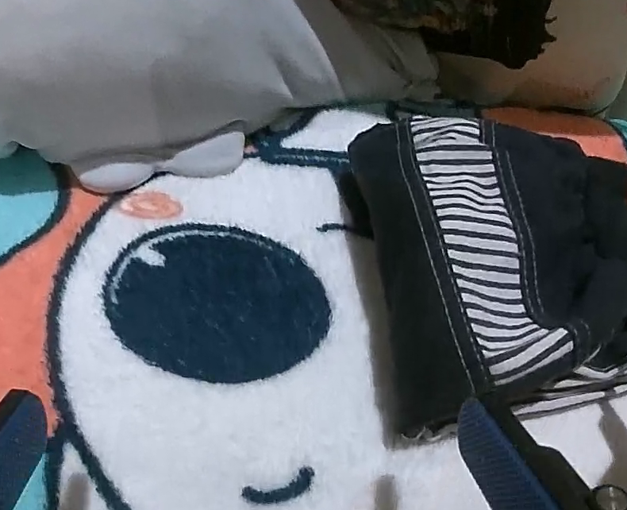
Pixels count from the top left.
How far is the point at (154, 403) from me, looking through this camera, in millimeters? 173 mm
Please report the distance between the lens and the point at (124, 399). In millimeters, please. 172 mm
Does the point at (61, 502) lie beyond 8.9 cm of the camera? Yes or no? yes
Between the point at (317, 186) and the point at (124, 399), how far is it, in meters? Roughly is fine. 0.15 m
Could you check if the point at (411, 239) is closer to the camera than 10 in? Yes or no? yes
